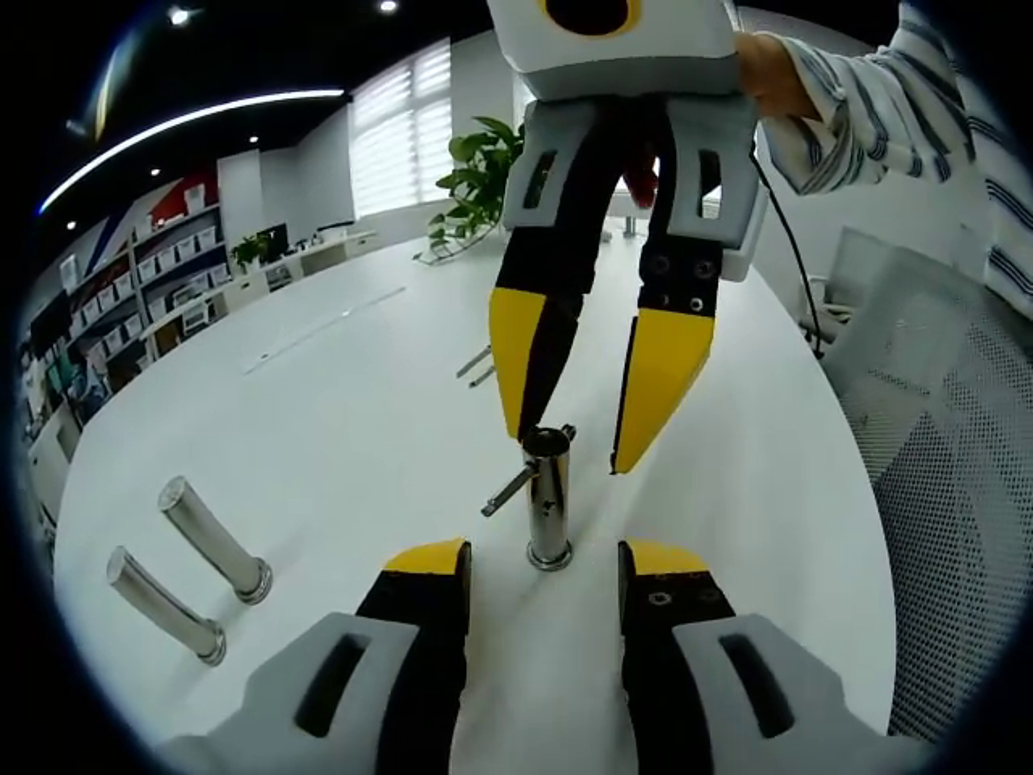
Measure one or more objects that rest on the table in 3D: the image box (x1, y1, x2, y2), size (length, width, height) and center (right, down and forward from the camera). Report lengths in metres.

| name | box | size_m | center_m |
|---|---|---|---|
| shiny metal cylinder | [521, 425, 576, 572] | [0.015, 0.010, 0.067] | [0.011, 0.044, 0.106] |

